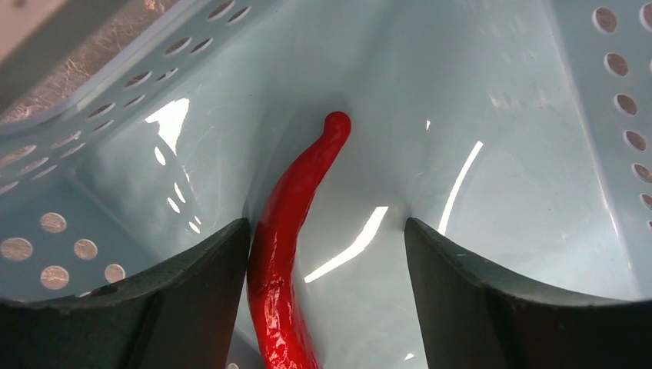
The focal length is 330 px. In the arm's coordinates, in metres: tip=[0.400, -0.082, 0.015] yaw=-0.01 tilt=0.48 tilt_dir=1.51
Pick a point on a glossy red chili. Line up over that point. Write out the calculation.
Glossy red chili: at (277, 315)
Spot straight below the gripper: (326, 224)
Offset right in the picture ≈ -0.021 m
Offset up in the picture ≈ -0.026 m
Picture right, in the arm's axes = (cos(yaw), sin(yaw)) = (cos(-0.01), sin(-0.01)) = (1.000, -0.010)
Picture up, in the arm's axes = (-sin(yaw), cos(yaw)) = (0.010, 1.000)
Move = offset right · picture right + offset up · picture up = -0.021 · (1.000, -0.010) + (-0.026) · (0.010, 1.000) = (-0.021, -0.026) m
Goal = tip + move = (0.400, -0.082) + (-0.021, -0.026) = (0.379, -0.108) m
Distance to move = √((-0.021)² + (-0.026)²) = 0.033 m
Lined up already (within 0.02 m)? 0.033 ≥ 0.02, so no
